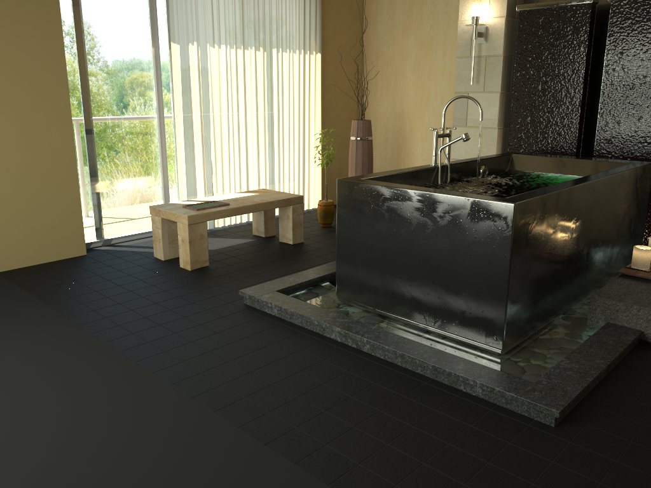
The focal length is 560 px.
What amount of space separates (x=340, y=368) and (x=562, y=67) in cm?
333

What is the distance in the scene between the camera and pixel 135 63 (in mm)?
4599

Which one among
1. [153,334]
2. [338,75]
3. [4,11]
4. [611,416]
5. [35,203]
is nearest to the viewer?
[611,416]

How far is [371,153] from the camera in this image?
5.45m

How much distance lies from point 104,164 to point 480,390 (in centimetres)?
352

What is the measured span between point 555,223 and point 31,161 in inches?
137

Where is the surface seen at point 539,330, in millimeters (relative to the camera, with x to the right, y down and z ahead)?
(1120, 499, 2950)

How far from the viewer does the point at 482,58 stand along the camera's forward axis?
4.98m

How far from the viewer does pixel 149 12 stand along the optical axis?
15.1ft

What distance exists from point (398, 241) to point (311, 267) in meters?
1.22

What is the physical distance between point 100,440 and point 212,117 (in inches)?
136

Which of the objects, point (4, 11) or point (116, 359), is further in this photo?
point (4, 11)

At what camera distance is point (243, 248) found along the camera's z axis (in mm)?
4584

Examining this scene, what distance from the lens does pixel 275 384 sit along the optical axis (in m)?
2.43

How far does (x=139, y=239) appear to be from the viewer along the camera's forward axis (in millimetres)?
4871

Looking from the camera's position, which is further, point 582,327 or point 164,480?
point 582,327

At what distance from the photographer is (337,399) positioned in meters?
2.31

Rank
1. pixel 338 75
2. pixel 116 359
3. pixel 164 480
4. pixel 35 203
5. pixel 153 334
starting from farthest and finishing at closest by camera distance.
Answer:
pixel 338 75 > pixel 35 203 > pixel 153 334 > pixel 116 359 > pixel 164 480

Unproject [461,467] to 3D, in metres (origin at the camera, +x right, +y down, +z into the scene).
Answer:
(0.46, 0.78, 1.89)

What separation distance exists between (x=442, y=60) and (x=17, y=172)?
12.9ft

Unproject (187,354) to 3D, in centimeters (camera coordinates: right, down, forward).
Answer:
(-66, 57, 271)

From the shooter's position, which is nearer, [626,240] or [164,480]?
[164,480]

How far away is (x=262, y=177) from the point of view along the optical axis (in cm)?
548
